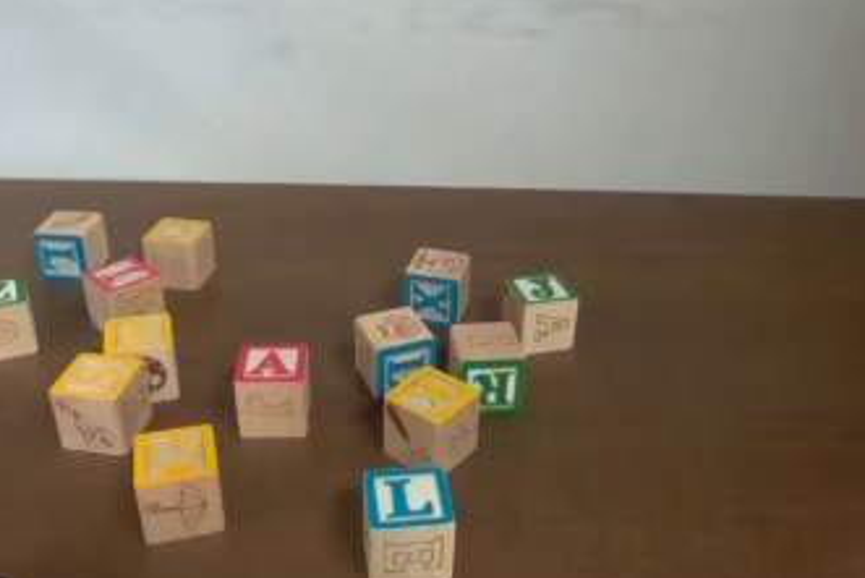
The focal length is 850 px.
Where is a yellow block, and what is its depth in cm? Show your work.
Position in the image: (176, 456)
Edge pixels: (134, 461), (214, 449)
Size in pixels = sqrt((214 - 134)^2 + (461 - 449)^2) = 81 px
Physical size ≈ 3.0 cm
Distance from the camera = focal length * physical size / size in pixels = 850 * 3.0 / 81 = 31.5 cm
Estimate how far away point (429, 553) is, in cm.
30.0
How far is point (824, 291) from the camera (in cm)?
50.4
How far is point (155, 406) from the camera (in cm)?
39.9
